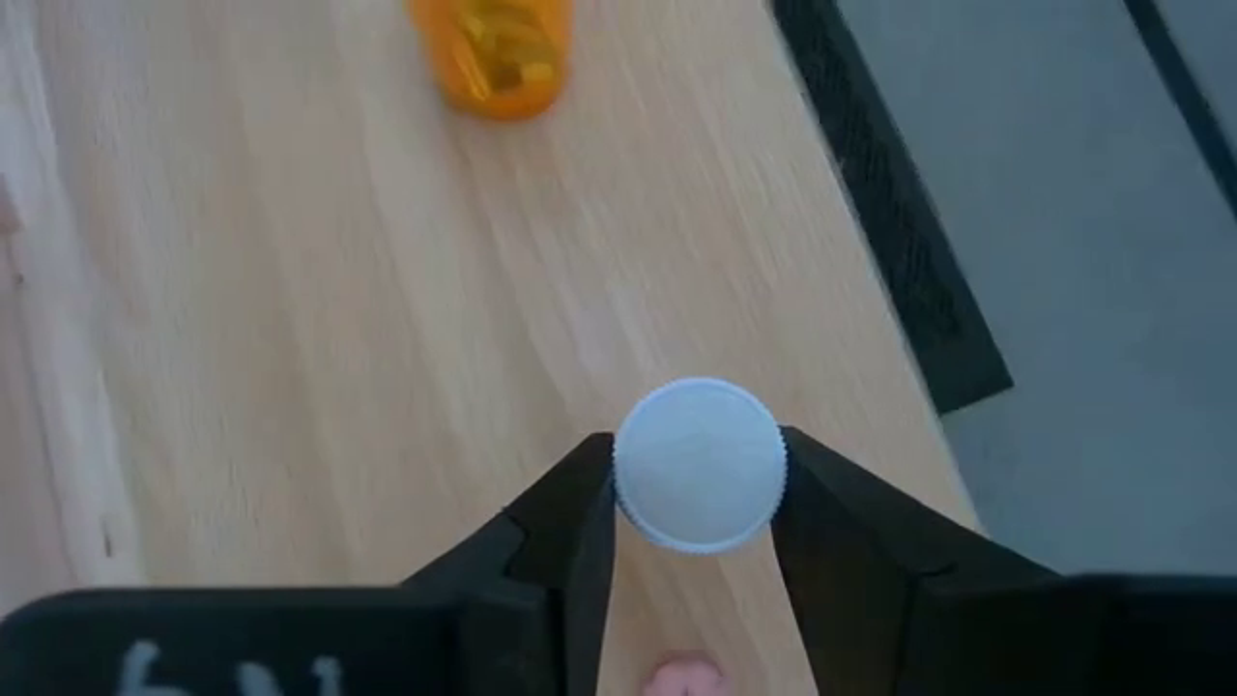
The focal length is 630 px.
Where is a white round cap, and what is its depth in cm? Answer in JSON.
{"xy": [702, 464], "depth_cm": 9.4}
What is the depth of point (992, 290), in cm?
124.6
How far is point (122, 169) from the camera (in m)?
0.161
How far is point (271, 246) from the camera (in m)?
0.160
